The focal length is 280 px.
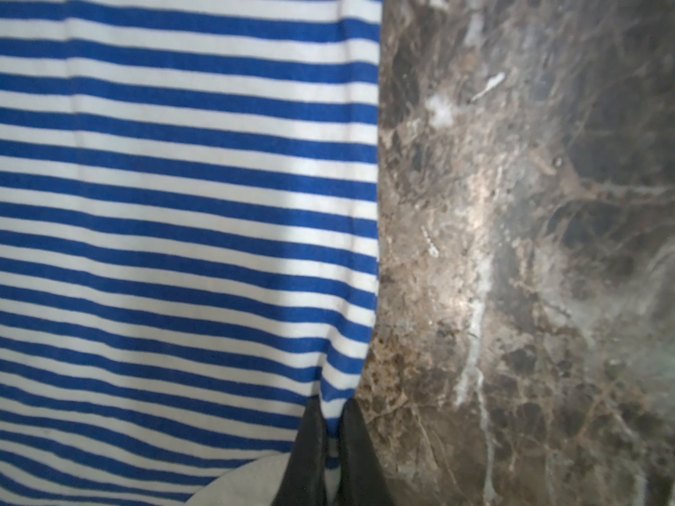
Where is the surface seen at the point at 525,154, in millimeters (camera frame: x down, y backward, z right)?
(-26, -80, 52)

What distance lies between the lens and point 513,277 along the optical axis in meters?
0.09

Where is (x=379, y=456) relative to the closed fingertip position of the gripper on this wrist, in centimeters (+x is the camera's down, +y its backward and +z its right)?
(1.6, -0.4, 1.6)

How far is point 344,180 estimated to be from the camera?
81 millimetres

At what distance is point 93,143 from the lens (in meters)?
0.08

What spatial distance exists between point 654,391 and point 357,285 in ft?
0.31

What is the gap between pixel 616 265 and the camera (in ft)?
0.27

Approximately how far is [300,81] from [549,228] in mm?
80

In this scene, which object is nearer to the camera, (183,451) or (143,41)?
(143,41)

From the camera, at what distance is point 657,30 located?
0.07 meters

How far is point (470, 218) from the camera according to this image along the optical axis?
8.4 cm

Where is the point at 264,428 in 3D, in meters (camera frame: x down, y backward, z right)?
(0.057, -0.098, -0.025)

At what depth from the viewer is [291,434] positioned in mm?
98

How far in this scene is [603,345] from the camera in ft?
0.28

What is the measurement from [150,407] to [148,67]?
104 mm

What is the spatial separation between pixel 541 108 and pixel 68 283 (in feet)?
0.51

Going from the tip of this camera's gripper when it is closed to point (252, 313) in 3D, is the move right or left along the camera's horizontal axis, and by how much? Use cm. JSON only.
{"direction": "left", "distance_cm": 2.5}

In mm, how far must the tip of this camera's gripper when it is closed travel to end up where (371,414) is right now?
14

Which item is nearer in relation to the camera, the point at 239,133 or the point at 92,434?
the point at 239,133

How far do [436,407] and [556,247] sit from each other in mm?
59

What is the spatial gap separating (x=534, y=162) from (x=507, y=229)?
18 mm

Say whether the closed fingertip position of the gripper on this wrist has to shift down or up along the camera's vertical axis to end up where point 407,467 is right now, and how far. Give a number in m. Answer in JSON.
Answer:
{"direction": "down", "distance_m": 0.020}

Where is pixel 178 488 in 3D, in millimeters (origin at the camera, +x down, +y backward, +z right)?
(83, -106, -60)

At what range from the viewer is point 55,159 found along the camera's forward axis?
3.41 inches
